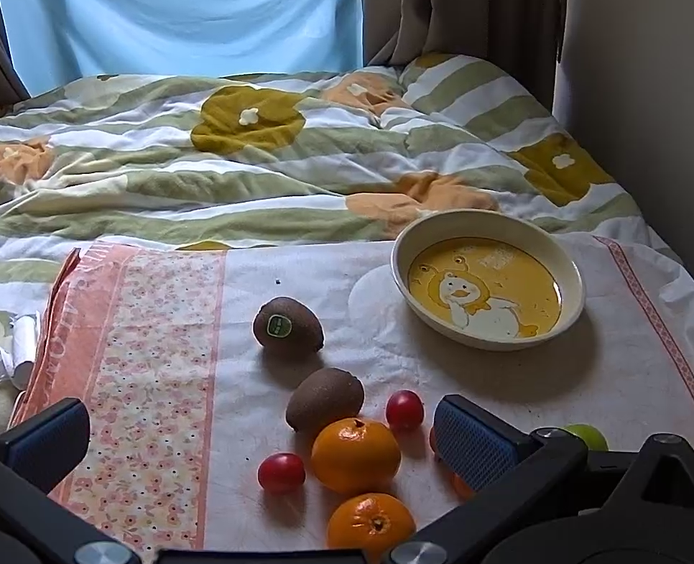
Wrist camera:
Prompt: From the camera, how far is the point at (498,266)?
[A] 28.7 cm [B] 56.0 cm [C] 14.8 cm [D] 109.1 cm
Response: [B] 56.0 cm

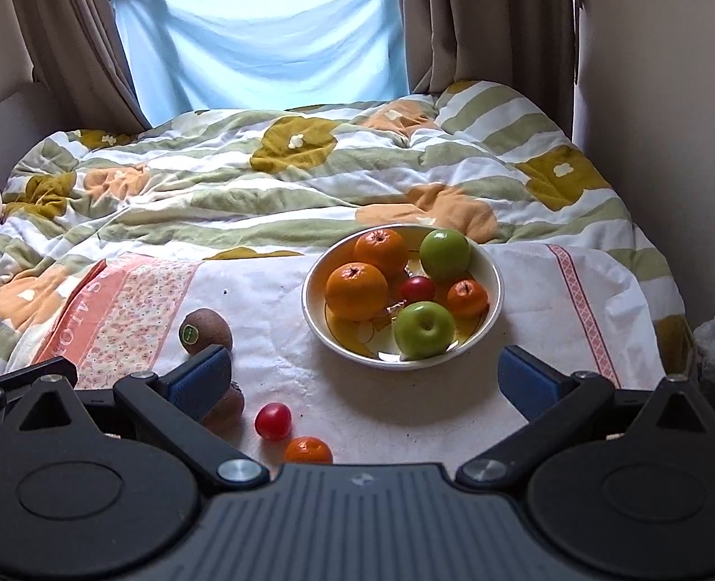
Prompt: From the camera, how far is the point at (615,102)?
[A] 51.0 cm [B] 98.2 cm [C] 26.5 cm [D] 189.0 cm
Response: [B] 98.2 cm

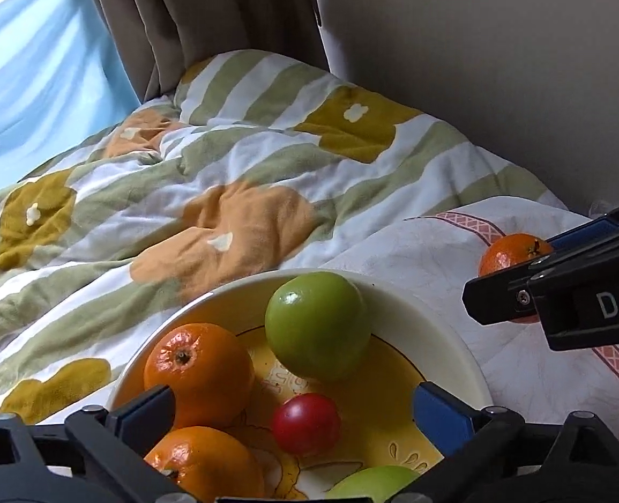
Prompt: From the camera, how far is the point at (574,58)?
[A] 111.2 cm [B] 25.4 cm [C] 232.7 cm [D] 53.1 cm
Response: [D] 53.1 cm

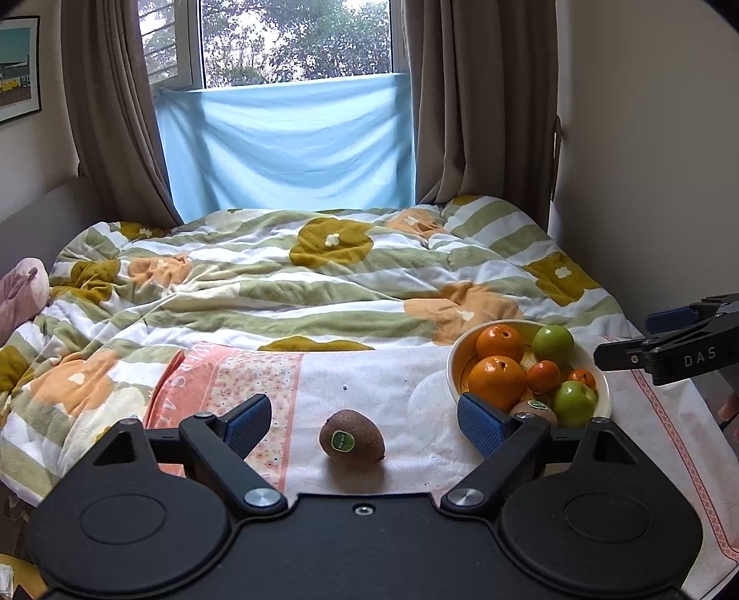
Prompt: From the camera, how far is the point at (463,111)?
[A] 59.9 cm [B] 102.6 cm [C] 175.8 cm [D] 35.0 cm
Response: [B] 102.6 cm

